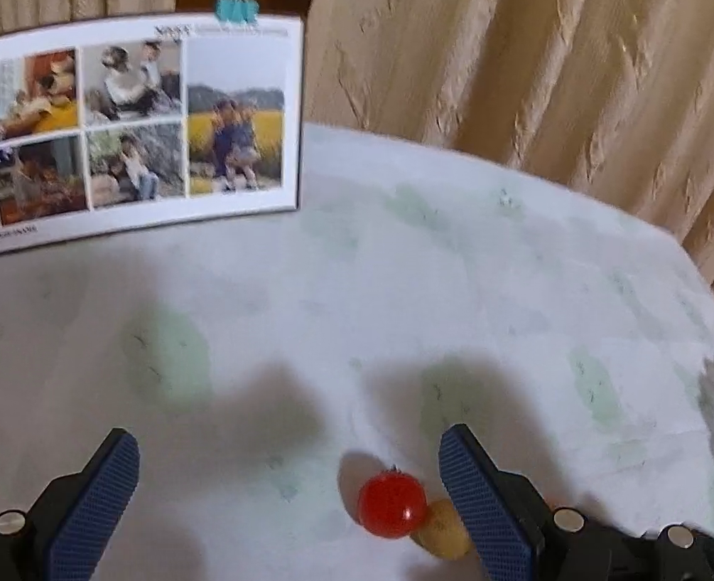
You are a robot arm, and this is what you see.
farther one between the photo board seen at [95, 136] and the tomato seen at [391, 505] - The photo board
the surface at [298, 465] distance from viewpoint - 182 millimetres
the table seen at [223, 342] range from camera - 218 millimetres
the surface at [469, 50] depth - 488 millimetres
